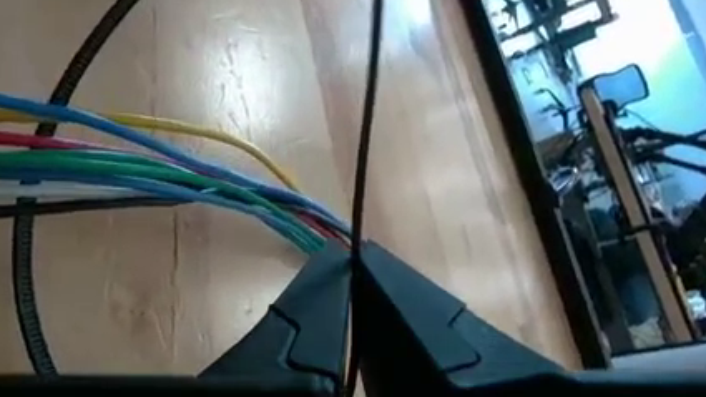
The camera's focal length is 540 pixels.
From the camera's viewpoint, the farther of pixel [700, 269] and pixel [703, 125] is pixel [703, 125].
The vector from pixel [700, 269] to pixel [703, 125] has a length of 5 ft.
The distance separating pixel [587, 153] and pixel [500, 266] is roughly 7 ft.
